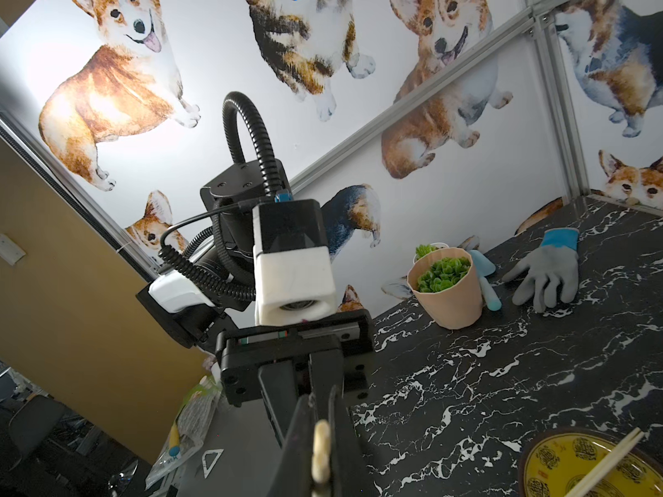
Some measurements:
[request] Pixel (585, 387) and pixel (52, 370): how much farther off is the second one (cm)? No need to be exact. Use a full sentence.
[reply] The depth offset of pixel (52, 370) relative to pixel (585, 387) is 48 cm.
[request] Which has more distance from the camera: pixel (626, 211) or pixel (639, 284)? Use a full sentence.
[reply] Between pixel (639, 284) and pixel (626, 211), the object deeper in the scene is pixel (626, 211).
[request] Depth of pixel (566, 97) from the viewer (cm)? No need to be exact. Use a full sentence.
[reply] The distance between the lens and pixel (566, 97) is 63 cm.
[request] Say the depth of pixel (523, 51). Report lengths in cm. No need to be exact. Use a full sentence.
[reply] The camera sees pixel (523, 51) at a depth of 61 cm.
